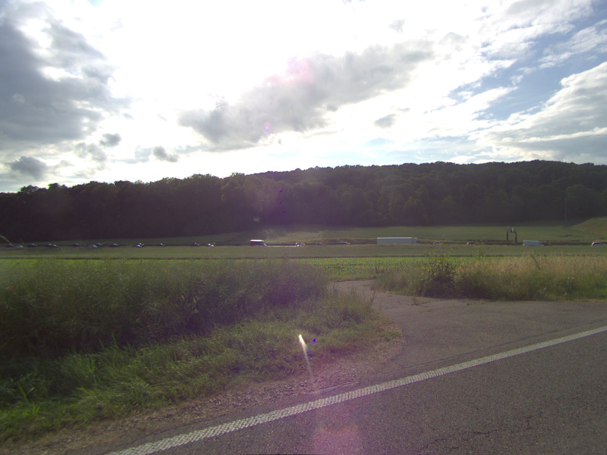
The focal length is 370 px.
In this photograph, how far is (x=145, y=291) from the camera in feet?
16.9

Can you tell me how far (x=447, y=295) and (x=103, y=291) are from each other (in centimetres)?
969

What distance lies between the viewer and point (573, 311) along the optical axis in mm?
7642

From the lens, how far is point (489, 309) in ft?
26.6

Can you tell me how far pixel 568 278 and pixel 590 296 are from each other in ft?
6.04

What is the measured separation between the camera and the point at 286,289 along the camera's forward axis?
8.17 metres

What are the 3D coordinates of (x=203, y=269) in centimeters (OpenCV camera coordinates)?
(-172, 68, 631)

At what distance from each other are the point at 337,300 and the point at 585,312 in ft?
15.8

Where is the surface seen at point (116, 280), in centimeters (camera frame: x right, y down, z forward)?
(-239, 64, 467)

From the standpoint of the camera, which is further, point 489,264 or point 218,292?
point 489,264

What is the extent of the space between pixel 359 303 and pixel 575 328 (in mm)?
3496

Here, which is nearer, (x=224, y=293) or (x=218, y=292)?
(x=224, y=293)

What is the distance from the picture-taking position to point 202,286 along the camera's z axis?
5642 mm

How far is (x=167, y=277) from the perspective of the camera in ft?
18.3

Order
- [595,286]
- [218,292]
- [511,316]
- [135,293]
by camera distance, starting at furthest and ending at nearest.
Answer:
1. [595,286]
2. [511,316]
3. [218,292]
4. [135,293]

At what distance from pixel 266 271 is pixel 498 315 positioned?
4519 mm

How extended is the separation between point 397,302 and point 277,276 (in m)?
3.99

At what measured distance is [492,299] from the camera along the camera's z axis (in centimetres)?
996

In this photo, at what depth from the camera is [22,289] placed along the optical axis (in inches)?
169

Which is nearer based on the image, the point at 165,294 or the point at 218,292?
the point at 165,294

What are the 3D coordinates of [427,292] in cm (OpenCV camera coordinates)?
(398, 201, 1220)

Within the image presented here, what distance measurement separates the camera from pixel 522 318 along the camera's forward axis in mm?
6891

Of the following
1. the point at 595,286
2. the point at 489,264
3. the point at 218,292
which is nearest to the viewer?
the point at 218,292
